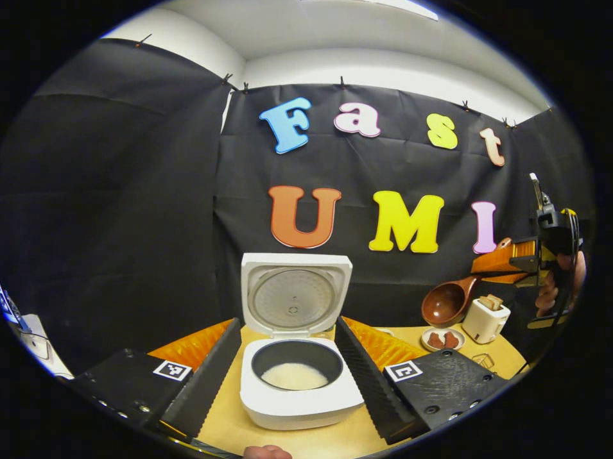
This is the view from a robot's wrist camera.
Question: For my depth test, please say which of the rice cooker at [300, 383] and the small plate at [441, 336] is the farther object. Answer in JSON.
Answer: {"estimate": "small plate"}

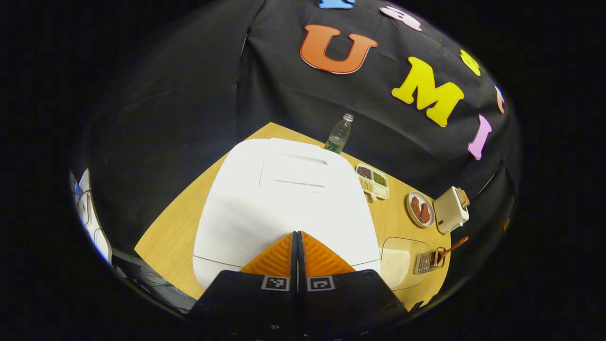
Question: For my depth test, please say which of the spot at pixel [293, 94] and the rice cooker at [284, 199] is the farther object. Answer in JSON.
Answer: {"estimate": "spot at pixel [293, 94]"}

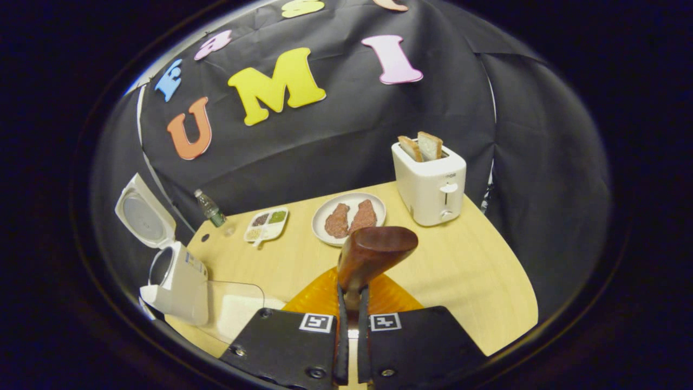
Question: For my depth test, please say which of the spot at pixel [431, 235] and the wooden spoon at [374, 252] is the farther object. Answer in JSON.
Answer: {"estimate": "spot at pixel [431, 235]"}

